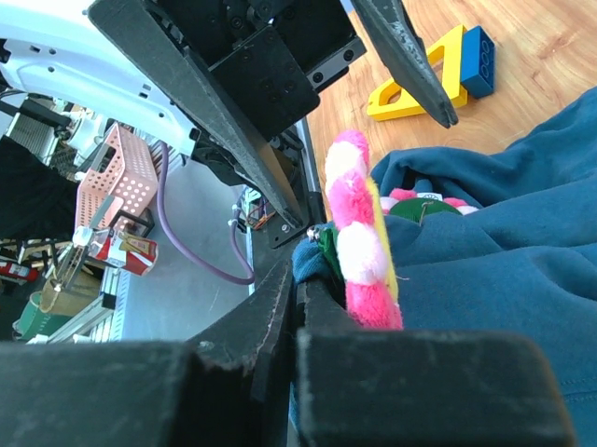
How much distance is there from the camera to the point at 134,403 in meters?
0.031

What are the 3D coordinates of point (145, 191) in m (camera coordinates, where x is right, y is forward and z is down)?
(-0.317, 0.845, -0.067)

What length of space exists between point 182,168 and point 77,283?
31.3 centimetres

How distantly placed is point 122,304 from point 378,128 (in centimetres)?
58.5

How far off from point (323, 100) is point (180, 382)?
584mm

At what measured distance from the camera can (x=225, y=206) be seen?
0.656 meters

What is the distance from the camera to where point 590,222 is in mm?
218

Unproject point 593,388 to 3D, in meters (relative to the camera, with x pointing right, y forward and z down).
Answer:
(0.131, 0.171, 0.073)

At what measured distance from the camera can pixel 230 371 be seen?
0.140ft

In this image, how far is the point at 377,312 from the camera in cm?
9.6

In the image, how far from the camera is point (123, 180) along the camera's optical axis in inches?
32.09

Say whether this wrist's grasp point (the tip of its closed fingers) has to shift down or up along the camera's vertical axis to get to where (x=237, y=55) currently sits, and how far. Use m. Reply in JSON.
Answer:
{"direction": "up", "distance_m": 0.099}

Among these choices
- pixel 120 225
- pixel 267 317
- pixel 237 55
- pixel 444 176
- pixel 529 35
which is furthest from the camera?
pixel 120 225

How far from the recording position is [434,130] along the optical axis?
41.7 centimetres

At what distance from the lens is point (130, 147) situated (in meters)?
0.927

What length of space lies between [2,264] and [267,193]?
569.5 cm

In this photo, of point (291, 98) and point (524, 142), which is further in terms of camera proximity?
point (524, 142)

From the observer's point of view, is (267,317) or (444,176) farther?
(444,176)

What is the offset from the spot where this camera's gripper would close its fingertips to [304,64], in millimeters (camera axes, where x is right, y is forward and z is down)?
(3, 65, -103)

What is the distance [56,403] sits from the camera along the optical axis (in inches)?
1.23

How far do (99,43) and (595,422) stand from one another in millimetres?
413

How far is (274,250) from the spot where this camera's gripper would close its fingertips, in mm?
367

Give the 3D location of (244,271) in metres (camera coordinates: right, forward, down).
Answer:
(-0.072, 0.549, 0.065)

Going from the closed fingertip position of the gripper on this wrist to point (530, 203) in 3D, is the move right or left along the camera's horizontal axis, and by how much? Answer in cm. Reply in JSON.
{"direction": "right", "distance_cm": 14.1}

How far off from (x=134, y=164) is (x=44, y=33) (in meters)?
0.535

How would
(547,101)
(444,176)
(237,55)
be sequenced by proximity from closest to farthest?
(237,55) < (444,176) < (547,101)
